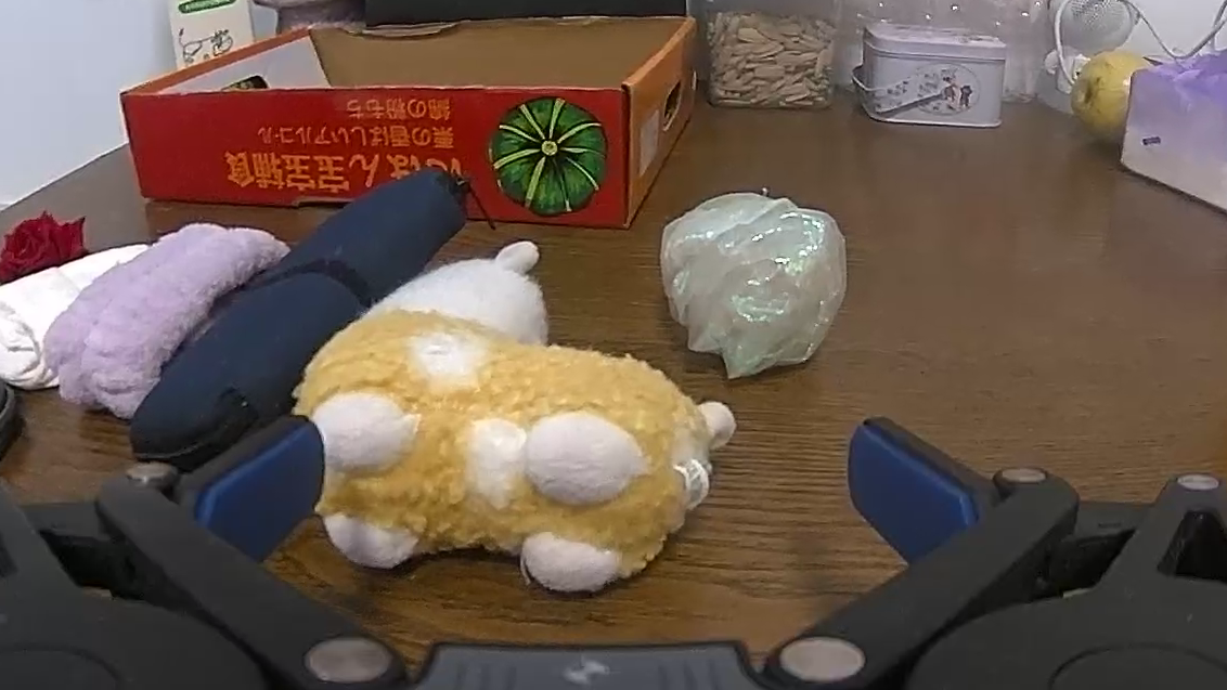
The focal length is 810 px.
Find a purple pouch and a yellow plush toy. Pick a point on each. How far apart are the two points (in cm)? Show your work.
Purple pouch: pixel (1210, 130), depth ≈ 38.3 cm
Yellow plush toy: pixel (463, 433), depth ≈ 17.5 cm
Difference across the image ≈ 42.1 cm
Depth difference = 38.3 − 17.5 = 20.8 cm
Straight-line distance = √(difference across the image² + depth difference²) = √(42.1² + 20.8²) = 47.0 cm
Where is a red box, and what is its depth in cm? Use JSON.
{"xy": [559, 120], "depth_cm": 37.3}
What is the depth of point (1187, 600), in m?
0.053
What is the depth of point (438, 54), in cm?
61.9
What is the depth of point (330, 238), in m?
0.256
